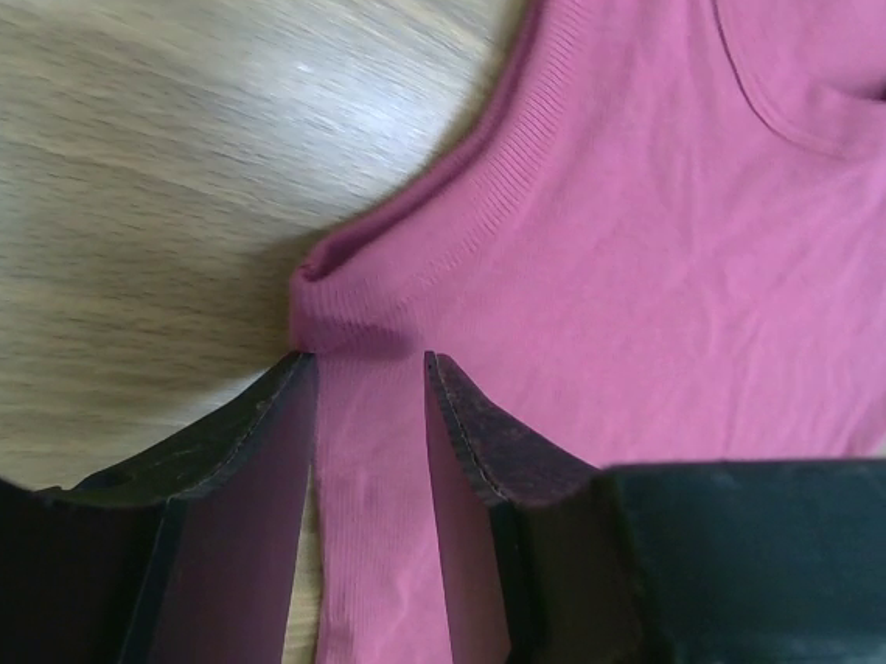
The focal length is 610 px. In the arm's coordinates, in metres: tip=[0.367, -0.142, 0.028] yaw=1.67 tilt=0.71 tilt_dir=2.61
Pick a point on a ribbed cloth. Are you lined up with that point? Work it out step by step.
Ribbed cloth: pixel (645, 255)
Going straight down, the gripper lands at: (350, 348)
Gap right in the image ≈ 0.105 m
Gap up in the image ≈ 0.012 m
Image right, in the arm's axes = (cos(yaw), sin(yaw)) = (cos(1.67), sin(1.67)) = (-0.099, 0.995)
Image up, in the arm's axes = (-sin(yaw), cos(yaw)) = (-0.995, -0.099)
Move = gap right × image right + gap up × image up = 0.105 × (-0.099, 0.995) + 0.012 × (-0.995, -0.099) = (-0.022, 0.103) m
Goal = tip + move = (0.367, -0.142) + (-0.022, 0.103) = (0.345, -0.039) m
Distance to move = √((-0.022)² + 0.103²) = 0.105 m
Lined up (within 0.02 m)? 0.105 ≥ 0.02, so no
